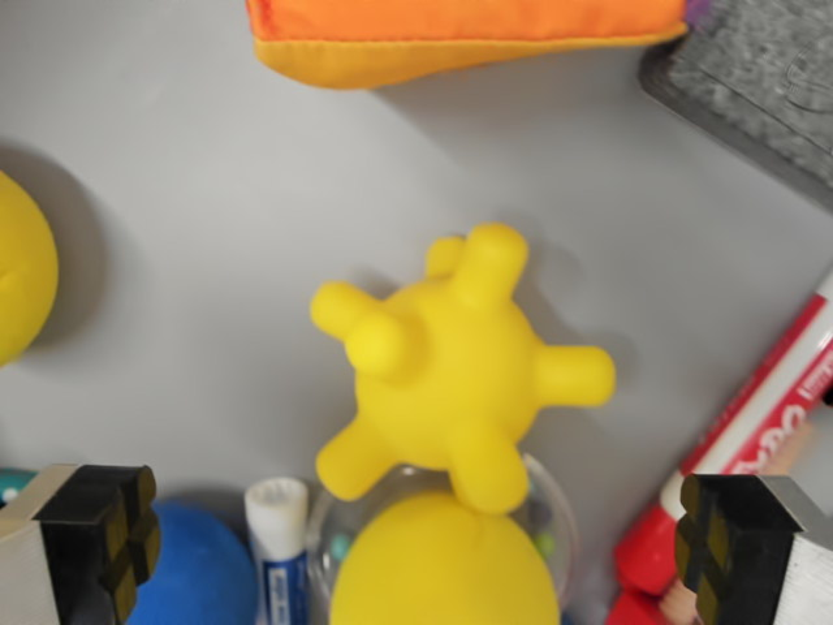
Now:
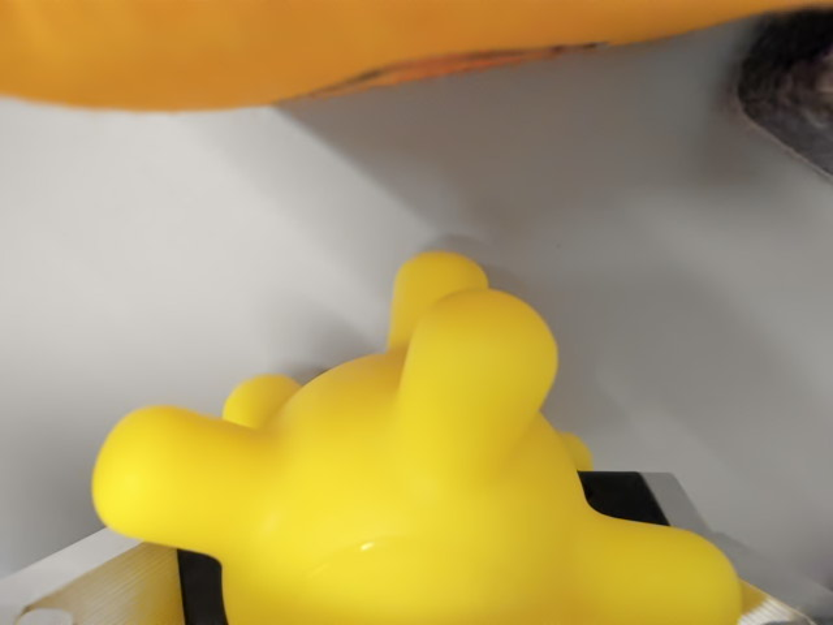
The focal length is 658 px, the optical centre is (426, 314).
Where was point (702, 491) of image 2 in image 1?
[629, 333]
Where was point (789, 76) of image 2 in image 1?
[656, 67]
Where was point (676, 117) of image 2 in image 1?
[607, 93]
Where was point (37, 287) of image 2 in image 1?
[218, 200]
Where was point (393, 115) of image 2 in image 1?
[436, 92]
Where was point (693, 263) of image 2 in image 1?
[619, 184]
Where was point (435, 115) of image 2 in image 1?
[461, 92]
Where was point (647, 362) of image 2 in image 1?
[593, 248]
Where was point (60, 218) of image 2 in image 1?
[235, 157]
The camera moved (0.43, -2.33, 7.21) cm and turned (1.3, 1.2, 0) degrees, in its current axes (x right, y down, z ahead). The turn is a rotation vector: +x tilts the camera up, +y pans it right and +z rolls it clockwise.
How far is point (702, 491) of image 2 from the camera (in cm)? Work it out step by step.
Match in image 1: (629, 333)
Lens distortion: small
Corrected for the turn = (629, 333) rotated by (-1.3, -1.2, 0) degrees = (614, 348)
Disparity in y = 348 - 491 = -143 px
Pixels from centre = 348 - 314 = 34 px
Depth = (focal length · move down - pixels from centre · move ahead) / disparity = (658 · (-2.33) - 34 · 7.21) / (-143) = (-1533.14 - 245.14) / (-143) = -1778.28 / (-143) = 12.4 cm
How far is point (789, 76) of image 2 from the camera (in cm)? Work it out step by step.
Match in image 1: (656, 67)
Lens distortion: small
Corrected for the turn = (656, 67) rotated by (-1.3, -1.2, 0) degrees = (639, 86)
Disparity in x = 639 - 789 = -150 px
Pixels from centre = 639 - 426 = 213 px
Depth = (focal length · move right - pixels from centre · move ahead) / disparity = (658 · 0.43 - 213 · 7.21) / (-150) = (282.94 - 1535.73) / (-150) = -1252.79 / (-150) = 8.4 cm
